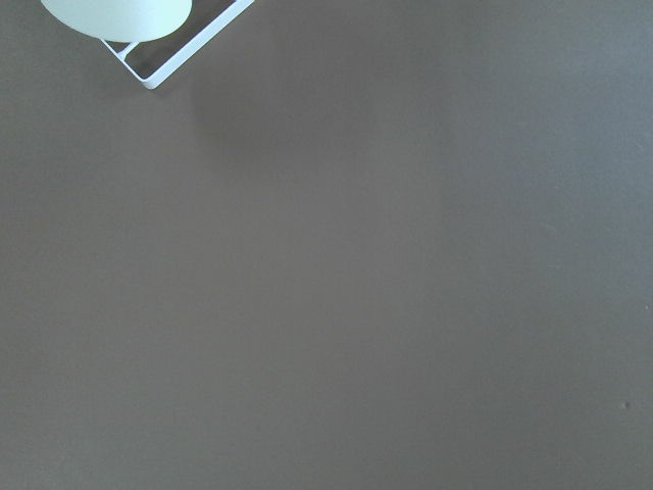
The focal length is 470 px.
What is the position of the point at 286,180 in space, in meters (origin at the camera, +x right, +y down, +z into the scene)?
(-0.029, -0.047, 0.333)

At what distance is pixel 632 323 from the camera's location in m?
0.341

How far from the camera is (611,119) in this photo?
34.8 centimetres

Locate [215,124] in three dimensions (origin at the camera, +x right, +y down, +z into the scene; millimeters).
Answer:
(-78, -87, 332)

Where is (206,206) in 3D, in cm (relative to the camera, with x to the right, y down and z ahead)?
(-8.3, -2.9, 32.9)

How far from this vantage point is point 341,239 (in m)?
0.333

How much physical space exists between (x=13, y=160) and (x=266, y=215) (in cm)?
17.7

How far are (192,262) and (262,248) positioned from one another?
4.9 centimetres

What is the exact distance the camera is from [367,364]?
329 millimetres

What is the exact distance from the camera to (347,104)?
0.338 meters

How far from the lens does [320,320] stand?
32.9 centimetres

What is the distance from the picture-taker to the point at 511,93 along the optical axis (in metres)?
0.345

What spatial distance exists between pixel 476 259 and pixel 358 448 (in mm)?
155

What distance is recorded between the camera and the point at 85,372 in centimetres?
31.9

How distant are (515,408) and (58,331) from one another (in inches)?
12.55

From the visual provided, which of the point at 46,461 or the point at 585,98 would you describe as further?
the point at 585,98

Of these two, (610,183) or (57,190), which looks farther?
(610,183)

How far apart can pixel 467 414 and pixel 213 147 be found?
0.257 m

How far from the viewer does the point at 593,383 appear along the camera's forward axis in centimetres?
33.7

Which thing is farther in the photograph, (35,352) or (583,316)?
(583,316)

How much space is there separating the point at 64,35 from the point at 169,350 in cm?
23.2
